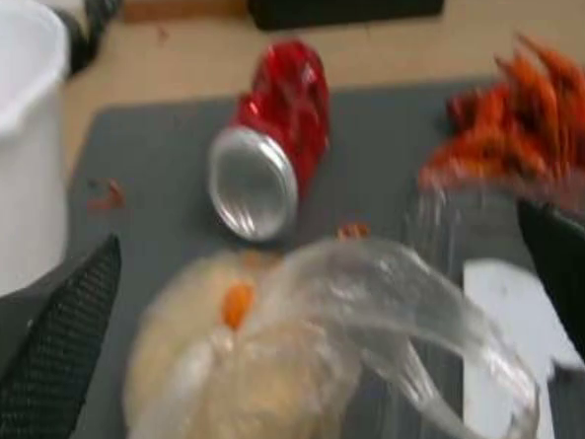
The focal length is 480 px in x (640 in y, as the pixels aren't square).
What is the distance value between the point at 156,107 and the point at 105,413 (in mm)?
242

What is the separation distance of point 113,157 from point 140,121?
0.155 feet

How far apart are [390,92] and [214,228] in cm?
21.1

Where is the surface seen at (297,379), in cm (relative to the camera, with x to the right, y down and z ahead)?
(0.1, 3.9, 16.1)

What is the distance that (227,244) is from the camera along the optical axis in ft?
0.927

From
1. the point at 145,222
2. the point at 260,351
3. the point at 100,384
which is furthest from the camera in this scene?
the point at 145,222

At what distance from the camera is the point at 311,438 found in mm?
172

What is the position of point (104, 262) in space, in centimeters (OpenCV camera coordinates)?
(-4.3, 0.7, 11.0)

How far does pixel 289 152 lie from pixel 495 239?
124 millimetres

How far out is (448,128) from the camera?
1.250ft

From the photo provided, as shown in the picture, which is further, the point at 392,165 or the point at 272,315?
the point at 392,165

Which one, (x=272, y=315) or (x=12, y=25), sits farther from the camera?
(x=12, y=25)

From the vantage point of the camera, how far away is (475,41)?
0.522m

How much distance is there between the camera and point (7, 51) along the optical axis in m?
0.286

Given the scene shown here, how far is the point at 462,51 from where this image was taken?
0.500m

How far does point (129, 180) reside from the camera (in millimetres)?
328

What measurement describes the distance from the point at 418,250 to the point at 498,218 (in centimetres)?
5.8

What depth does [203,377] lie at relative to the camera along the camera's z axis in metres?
0.153

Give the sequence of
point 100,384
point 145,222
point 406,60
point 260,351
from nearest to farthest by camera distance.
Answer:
point 260,351 < point 100,384 < point 145,222 < point 406,60

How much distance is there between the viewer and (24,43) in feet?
0.913

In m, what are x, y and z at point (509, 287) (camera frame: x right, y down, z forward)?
(0.112, 0.026, 0.255)

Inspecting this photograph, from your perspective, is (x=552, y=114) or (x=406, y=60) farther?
(x=406, y=60)
